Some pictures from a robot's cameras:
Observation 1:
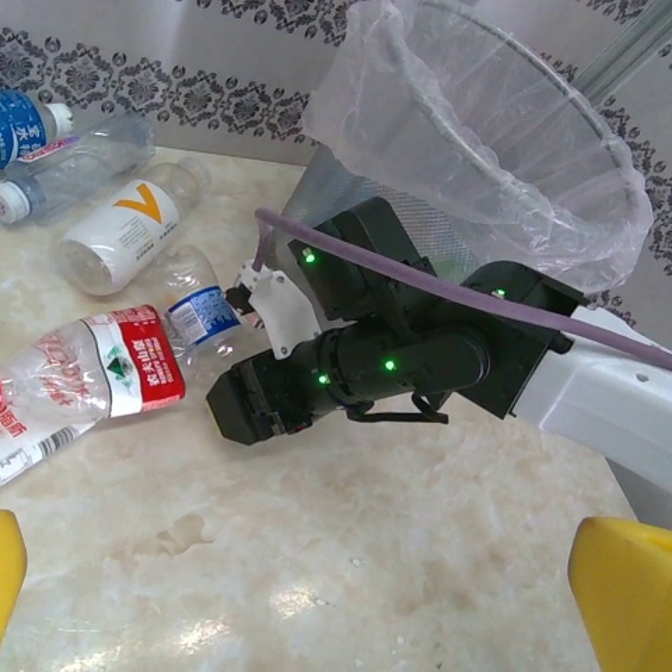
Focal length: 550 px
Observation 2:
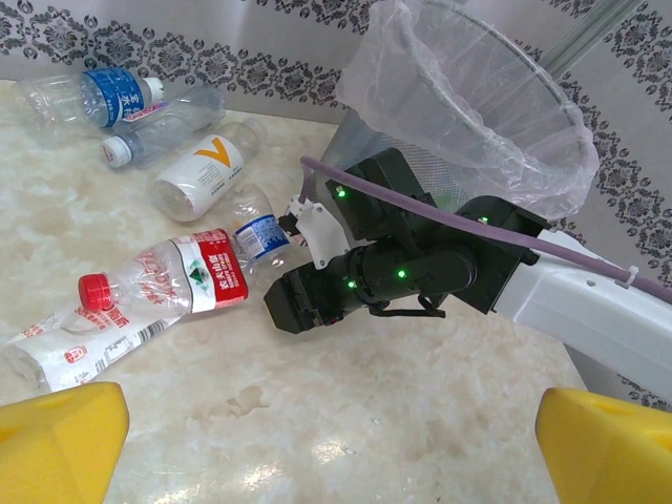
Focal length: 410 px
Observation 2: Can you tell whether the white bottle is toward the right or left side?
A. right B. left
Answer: B
